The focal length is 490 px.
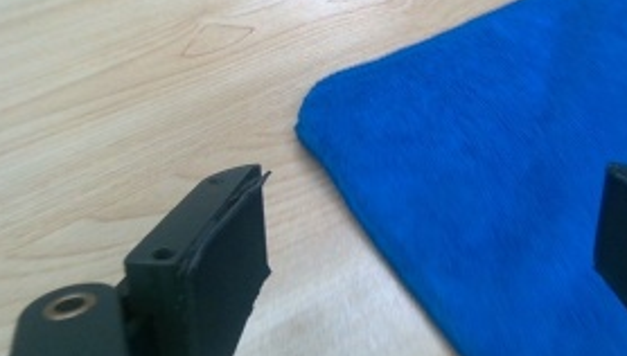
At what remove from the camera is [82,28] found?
212mm

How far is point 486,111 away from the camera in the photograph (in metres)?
0.186

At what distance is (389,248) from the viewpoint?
0.525ft

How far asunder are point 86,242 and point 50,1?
0.117m

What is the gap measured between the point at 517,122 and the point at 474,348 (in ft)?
0.290

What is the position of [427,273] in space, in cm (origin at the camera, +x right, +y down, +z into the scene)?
(3.7, 3.1, 15.5)

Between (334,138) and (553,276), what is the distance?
89 millimetres

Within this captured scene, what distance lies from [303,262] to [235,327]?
0.256 ft

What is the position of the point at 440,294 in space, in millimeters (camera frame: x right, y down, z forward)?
(40, 37, 152)

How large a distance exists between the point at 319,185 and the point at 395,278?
1.65 inches

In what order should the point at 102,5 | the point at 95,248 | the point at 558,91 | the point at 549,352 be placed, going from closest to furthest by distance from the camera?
the point at 549,352
the point at 95,248
the point at 558,91
the point at 102,5

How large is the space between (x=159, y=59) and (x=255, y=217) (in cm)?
13.5

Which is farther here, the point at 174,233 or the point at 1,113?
the point at 1,113

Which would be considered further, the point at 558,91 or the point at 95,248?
the point at 558,91

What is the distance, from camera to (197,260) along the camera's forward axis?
69 mm

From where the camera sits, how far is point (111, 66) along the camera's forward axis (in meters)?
0.202

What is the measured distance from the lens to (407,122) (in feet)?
0.600

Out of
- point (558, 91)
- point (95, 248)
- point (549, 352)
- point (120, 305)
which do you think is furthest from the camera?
point (558, 91)

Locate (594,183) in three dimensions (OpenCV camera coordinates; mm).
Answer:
(103, 2, 168)

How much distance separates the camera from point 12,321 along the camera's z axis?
0.153 meters

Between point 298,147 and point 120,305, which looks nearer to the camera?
point 120,305

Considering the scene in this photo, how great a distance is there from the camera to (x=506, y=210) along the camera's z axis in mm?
164

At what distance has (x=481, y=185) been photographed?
0.169 m
